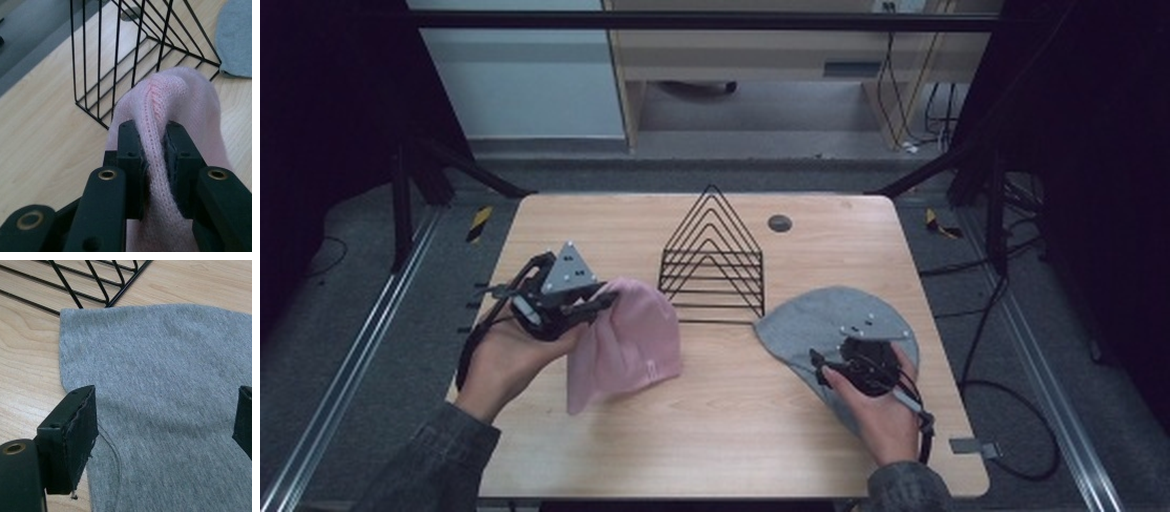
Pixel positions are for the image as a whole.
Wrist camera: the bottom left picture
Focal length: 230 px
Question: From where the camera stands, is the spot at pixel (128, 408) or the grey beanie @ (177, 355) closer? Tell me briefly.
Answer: That's the spot at pixel (128, 408).

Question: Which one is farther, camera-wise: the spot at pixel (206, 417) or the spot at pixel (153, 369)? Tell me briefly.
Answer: Looks like the spot at pixel (153, 369).

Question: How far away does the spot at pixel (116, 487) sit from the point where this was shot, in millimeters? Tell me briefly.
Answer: Maybe 136 millimetres.

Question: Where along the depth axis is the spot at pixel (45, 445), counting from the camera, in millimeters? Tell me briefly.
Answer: 68 millimetres or so.

